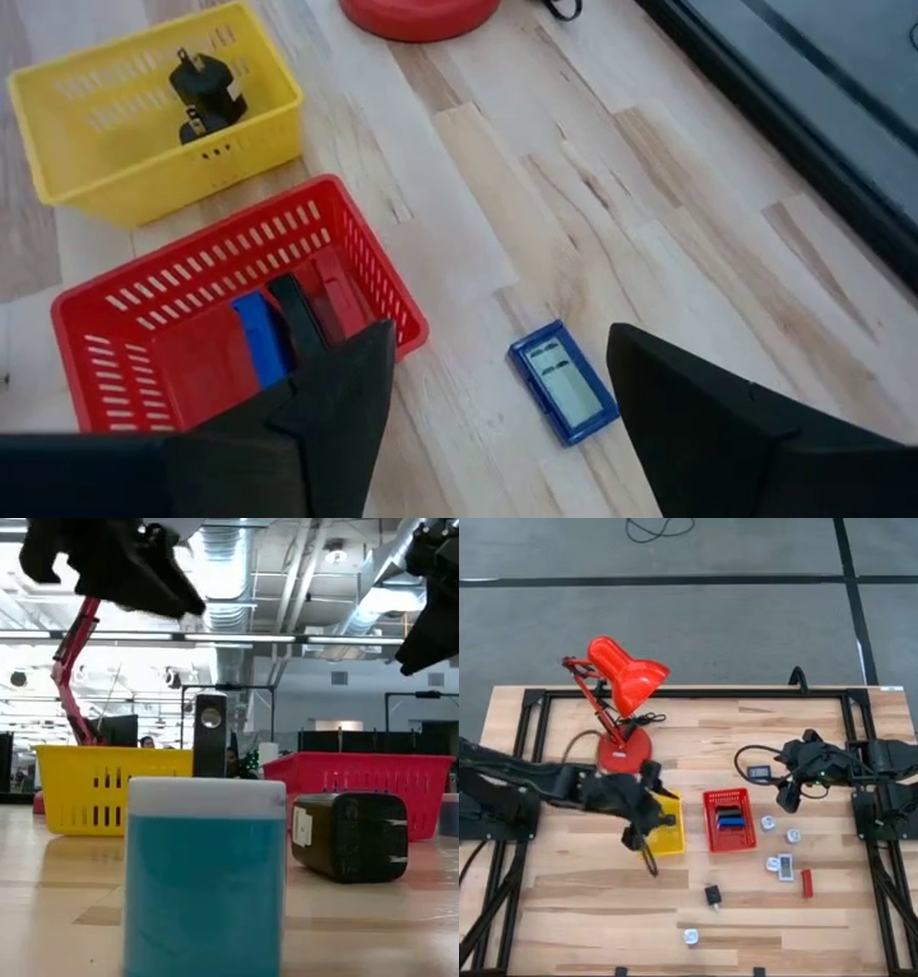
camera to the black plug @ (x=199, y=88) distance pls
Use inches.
12.1
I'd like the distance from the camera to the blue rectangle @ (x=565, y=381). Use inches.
10.3
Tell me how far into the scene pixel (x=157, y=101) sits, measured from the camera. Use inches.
13.1
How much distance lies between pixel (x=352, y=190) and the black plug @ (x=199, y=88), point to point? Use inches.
4.7
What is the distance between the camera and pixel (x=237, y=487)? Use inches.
1.8
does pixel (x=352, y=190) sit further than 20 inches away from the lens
No
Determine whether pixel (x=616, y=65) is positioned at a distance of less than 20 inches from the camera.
Yes
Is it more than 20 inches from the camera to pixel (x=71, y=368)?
No
